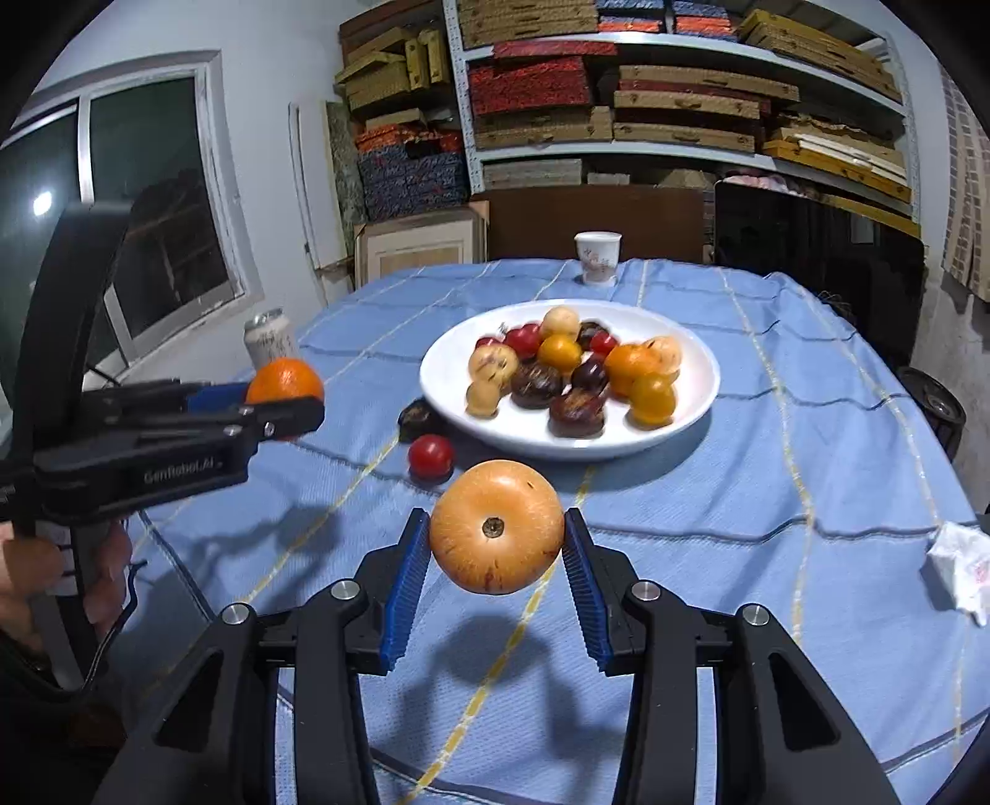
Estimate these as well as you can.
Operator: Suppose scene points in front of the lens get negative z values. Which object's z is the maximum of the two, the smooth yellow-orange fruit at column 496, row 527 or the red tomato at column 431, row 455?
A: the red tomato
B: the smooth yellow-orange fruit
Robot: B
Operator: If the gripper always grabs whichever remaining object is closest to the camera, would it grab the red tomato at column 431, row 455 earlier than the smooth yellow-orange fruit at column 496, row 527?
A: yes
B: no
Robot: B
